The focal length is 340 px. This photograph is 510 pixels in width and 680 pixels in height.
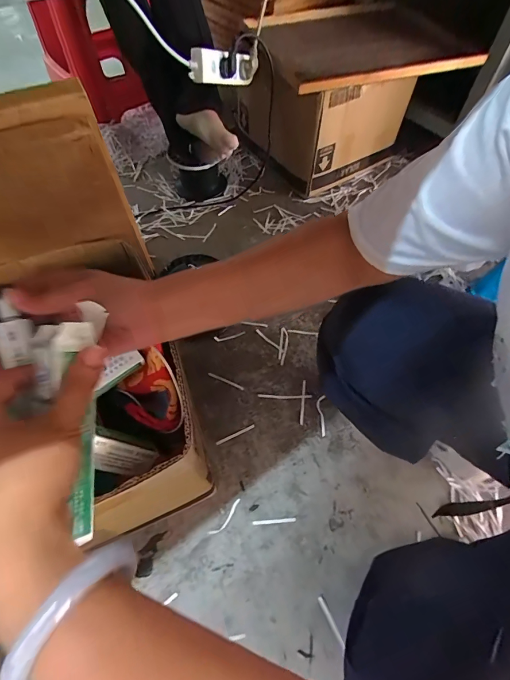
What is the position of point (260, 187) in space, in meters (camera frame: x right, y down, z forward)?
(0.016, -0.460, 1.032)

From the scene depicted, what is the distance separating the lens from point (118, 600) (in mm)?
150

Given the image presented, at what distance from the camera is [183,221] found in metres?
0.959

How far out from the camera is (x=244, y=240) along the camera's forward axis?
93.8cm

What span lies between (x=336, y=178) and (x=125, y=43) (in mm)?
617

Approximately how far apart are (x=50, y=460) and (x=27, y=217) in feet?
1.187

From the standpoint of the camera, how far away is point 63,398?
21.2cm

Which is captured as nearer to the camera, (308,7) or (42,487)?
(42,487)

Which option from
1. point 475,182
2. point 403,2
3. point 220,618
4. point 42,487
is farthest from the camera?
point 403,2

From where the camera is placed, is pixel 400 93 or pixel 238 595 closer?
pixel 238 595

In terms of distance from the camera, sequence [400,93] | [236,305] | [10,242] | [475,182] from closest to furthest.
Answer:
[475,182]
[236,305]
[10,242]
[400,93]

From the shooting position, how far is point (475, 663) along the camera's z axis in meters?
0.213

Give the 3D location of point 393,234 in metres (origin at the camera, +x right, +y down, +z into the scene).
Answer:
(0.116, -0.088, 0.285)

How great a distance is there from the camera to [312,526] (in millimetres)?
570

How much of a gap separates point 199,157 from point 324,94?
0.346m

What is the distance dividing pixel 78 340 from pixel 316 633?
55.7 cm

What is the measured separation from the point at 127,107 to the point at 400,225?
1270mm

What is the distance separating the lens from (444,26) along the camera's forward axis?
1059 millimetres

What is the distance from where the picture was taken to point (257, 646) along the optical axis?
0.489 meters

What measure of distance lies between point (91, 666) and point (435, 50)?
155.4cm

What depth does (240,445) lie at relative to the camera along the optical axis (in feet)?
2.102

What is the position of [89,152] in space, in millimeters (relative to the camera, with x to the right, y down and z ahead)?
(-179, -203, 370)
